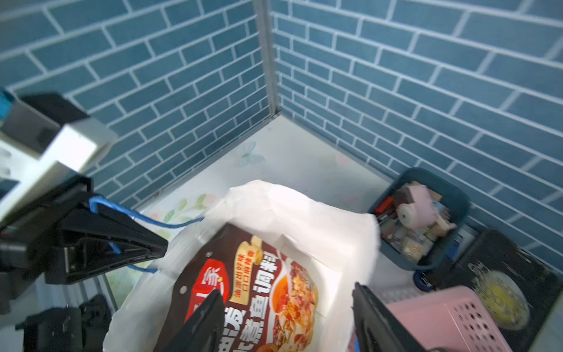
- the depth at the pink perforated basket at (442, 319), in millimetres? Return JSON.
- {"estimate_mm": 402}
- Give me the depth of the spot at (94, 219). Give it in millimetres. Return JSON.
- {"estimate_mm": 164}
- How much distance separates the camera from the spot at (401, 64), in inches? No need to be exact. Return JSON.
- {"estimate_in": 17}
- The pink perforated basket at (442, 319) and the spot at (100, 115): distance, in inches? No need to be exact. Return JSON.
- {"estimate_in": 34}
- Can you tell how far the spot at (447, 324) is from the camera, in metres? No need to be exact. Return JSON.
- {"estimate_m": 0.40}
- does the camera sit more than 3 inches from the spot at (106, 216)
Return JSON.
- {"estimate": true}
